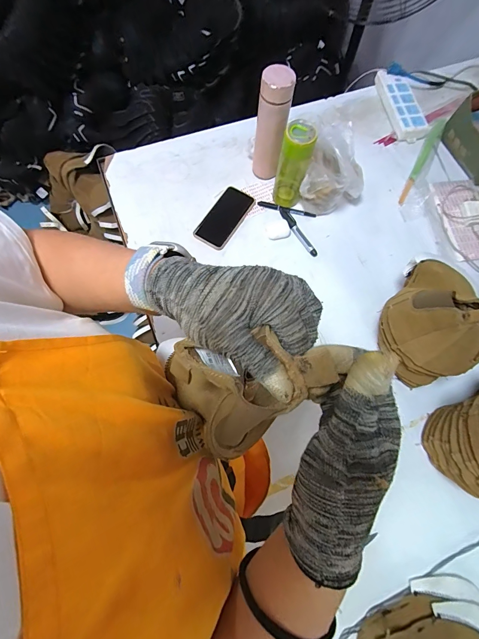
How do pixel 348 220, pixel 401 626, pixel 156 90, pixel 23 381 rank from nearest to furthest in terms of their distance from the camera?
pixel 23 381
pixel 401 626
pixel 348 220
pixel 156 90

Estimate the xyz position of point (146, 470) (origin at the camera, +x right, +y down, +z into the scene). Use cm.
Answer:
(-6.7, 10.8, 22.9)

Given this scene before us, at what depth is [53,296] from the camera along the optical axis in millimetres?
303

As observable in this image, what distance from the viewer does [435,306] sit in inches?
18.37

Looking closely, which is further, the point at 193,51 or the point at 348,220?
the point at 193,51

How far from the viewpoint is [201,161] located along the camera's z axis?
83.5 cm

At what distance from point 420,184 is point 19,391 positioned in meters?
0.958

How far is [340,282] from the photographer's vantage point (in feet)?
2.405

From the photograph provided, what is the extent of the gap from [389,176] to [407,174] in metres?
0.050

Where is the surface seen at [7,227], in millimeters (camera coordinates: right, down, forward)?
(-211, -83, 291)

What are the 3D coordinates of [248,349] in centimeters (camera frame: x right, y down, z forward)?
(0.6, 2.1, 22.0)

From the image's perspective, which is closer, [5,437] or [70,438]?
[5,437]

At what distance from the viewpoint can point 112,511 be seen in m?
0.192

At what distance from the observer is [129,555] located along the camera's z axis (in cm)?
18.5

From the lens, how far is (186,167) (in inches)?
32.40

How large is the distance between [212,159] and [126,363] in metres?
0.735

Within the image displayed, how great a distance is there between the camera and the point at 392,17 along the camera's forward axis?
1.100m

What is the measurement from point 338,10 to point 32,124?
4.722 feet

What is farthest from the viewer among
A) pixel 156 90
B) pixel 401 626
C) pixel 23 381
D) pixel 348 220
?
pixel 156 90

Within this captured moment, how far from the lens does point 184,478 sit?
257 millimetres

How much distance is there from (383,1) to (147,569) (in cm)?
159.3

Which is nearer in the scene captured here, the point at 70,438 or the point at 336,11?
the point at 70,438

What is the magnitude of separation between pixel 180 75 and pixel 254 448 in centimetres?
154.0
